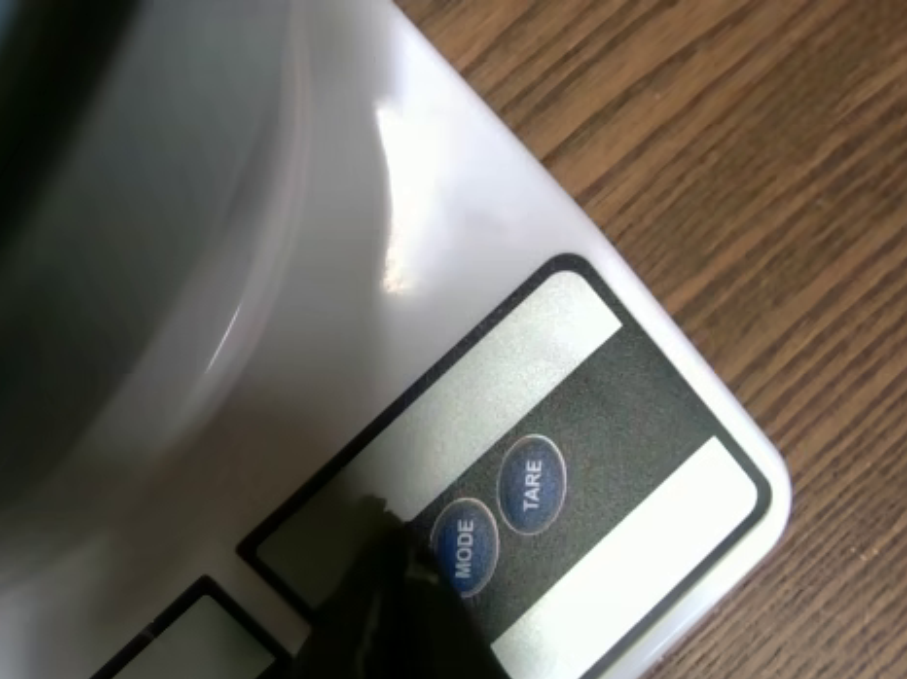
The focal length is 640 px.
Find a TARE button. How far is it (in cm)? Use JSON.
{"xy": [530, 477], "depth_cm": 9.9}
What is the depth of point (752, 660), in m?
0.117
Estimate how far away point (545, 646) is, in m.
0.102
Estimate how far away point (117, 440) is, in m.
0.094
